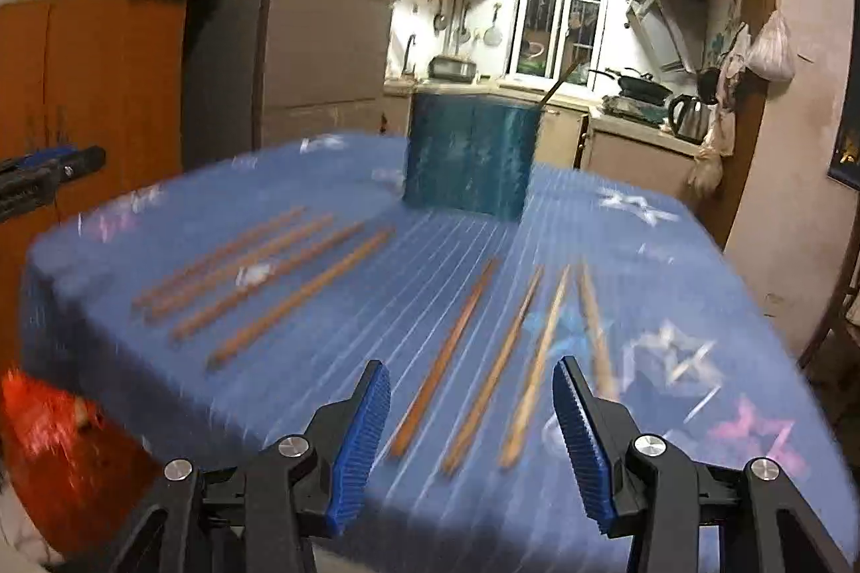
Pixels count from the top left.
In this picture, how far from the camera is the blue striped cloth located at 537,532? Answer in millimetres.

143 mm.

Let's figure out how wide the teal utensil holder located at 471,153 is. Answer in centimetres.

14.5 cm.

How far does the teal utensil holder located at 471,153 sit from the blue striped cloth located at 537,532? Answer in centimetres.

38.1 cm.

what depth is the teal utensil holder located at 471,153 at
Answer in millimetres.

444 mm.

